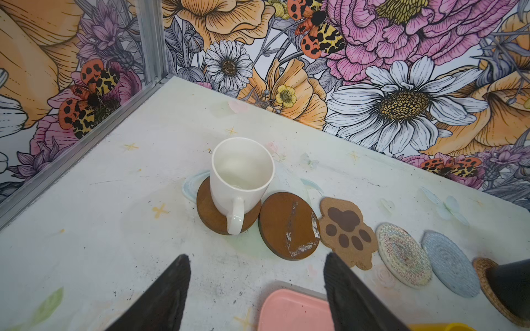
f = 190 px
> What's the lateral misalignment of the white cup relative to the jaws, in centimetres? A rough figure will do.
4 to the left
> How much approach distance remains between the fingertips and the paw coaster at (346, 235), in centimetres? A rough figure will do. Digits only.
18
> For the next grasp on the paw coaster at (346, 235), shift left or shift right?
right
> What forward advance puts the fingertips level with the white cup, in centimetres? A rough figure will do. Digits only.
19
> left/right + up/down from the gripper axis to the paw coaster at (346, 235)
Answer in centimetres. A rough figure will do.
16 to the right, then 18 down
